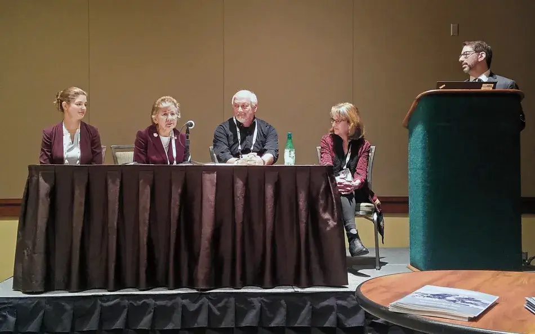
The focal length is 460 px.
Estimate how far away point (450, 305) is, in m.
1.066
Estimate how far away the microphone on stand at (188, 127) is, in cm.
286.3
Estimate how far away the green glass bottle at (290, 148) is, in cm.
296.5
